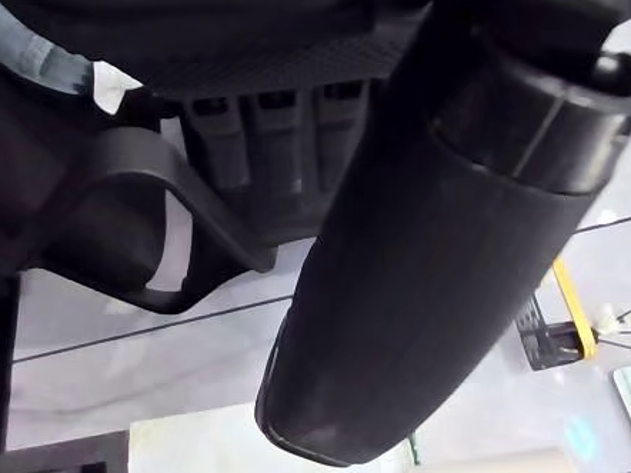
[request] Compute the depth of the spot at (431,209) in camera coordinates.
1) 3.2 cm 2) 5.0 cm
[reply] 2
[request] Depth reading at the spot at (60,62)?
1) 45.3 cm 2) 95.7 cm 3) 426.1 cm 4) 201.9 cm
[reply] 1
[request] Tell me how far into the scene the spot at (137,373) sits, measured from the camera.
1) 43.3 cm 2) 83.4 cm
[reply] 2
